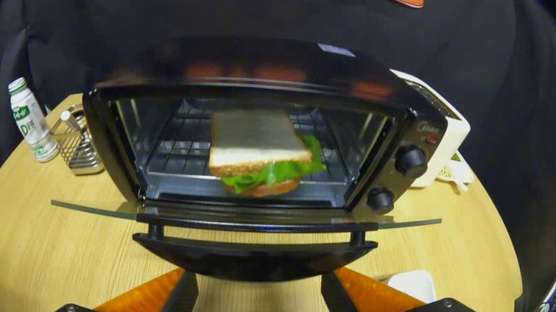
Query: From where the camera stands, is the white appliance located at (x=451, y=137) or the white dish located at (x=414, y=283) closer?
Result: The white dish.
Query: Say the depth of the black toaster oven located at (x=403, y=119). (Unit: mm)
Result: The depth is 189 millimeters.
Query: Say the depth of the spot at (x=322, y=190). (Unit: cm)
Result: The spot at (x=322, y=190) sits about 29.1 centimeters away.
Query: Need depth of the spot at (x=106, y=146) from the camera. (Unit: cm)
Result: About 17.7 centimeters.
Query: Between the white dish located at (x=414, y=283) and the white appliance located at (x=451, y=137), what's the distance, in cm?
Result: Roughly 23.6 centimeters in a straight line.
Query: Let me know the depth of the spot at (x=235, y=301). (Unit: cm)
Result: Depth: 20.2 centimeters.
